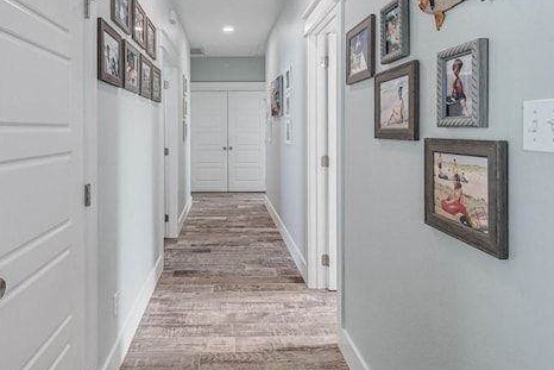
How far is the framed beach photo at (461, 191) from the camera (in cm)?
107.8
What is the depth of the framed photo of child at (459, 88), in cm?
109.8
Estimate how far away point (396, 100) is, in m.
1.511
